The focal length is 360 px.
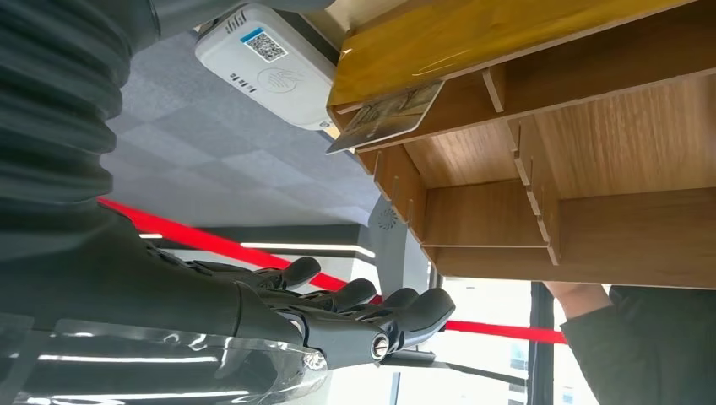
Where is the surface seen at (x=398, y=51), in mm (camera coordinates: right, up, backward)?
(24, 90, -208)

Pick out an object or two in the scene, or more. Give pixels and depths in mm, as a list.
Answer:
- card (389, 115): 183 mm

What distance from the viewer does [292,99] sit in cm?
29.3

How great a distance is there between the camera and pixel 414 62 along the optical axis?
196mm

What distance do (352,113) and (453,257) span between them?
14.7cm

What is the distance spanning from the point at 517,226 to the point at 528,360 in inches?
121.75

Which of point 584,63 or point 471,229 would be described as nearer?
point 584,63

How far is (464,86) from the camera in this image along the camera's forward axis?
0.683 feet

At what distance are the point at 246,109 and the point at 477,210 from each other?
1.839 metres

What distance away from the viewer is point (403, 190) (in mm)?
284

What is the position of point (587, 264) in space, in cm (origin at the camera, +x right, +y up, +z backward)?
(15.2, -3.8, -23.9)

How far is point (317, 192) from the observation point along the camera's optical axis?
2.774m

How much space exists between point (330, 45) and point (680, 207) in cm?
24.8

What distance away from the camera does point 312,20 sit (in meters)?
0.244

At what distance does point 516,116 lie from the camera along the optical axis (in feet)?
0.588

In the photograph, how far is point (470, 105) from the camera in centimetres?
19.9

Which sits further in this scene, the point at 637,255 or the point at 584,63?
the point at 637,255

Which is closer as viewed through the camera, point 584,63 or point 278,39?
point 584,63
